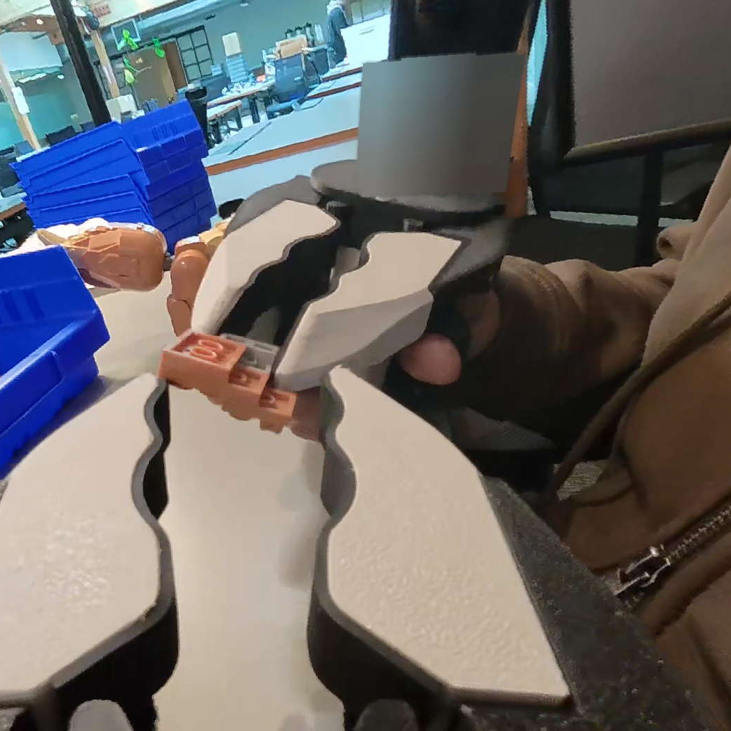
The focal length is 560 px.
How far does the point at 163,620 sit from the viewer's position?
2.54 inches

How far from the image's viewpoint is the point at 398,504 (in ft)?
0.292

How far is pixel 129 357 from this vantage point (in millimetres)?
439

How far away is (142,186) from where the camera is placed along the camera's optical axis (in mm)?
909

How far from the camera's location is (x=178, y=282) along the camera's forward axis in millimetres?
411

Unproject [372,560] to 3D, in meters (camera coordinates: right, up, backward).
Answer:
(0.000, -0.028, -0.077)

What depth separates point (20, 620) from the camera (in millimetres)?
59

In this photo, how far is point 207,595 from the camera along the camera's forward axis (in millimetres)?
210

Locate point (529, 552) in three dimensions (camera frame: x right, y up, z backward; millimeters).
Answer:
(22, -27, -84)

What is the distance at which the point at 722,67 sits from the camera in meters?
0.775

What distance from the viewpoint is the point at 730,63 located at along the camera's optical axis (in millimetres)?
769
